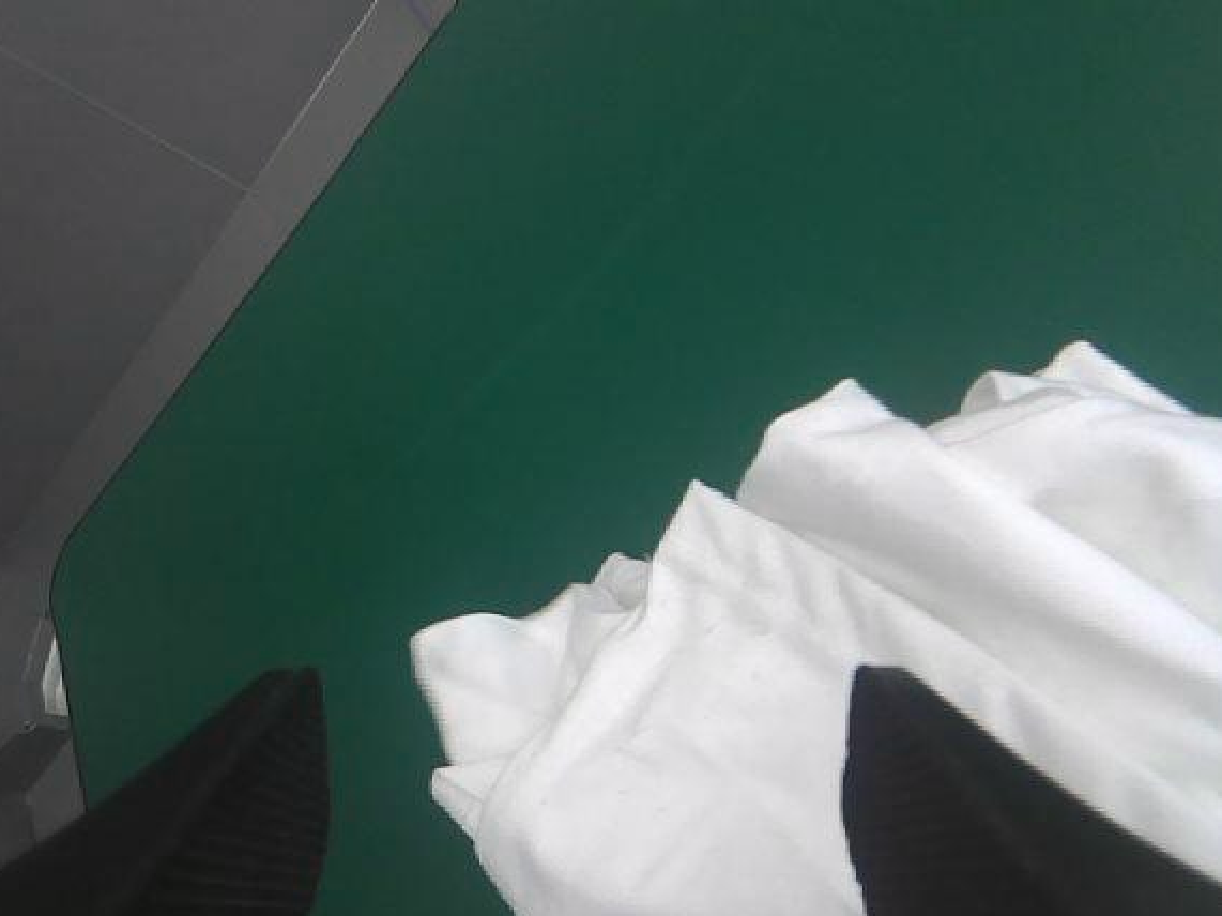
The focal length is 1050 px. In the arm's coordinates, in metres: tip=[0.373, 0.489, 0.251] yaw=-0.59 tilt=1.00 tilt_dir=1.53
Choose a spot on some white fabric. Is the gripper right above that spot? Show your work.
White fabric: pixel (640, 780)
Where the gripper would land: (1001, 857)
Error right in the picture ~ -0.060 m
Error up in the picture ~ 0.015 m
Picture right, in the arm's axes = (cos(yaw), sin(yaw)) = (cos(-0.59), sin(-0.59)) = (0.831, -0.556)
Picture up, in the arm's axes = (-sin(yaw), cos(yaw)) = (0.556, 0.831)
Move = error right * picture right + error up * picture up = -0.060 * (0.831, -0.556) + 0.015 * (0.556, 0.831) = (-0.042, 0.046) m
Target = tip + move = (0.373, 0.489) + (-0.042, 0.046) = (0.331, 0.535) m
Distance to move = sqrt((-0.042)**2 + 0.046**2) = 0.062 m
Lined up (within 0.02 m)? 0.062 >= 0.02, so no
